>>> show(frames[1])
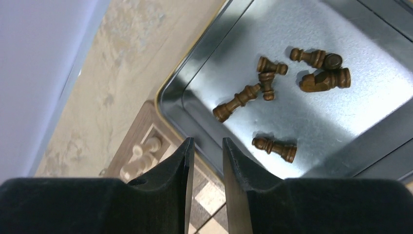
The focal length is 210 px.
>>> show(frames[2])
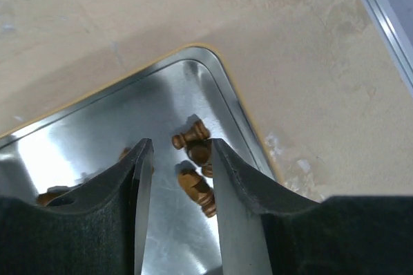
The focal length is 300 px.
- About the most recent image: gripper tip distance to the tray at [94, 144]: 101 mm
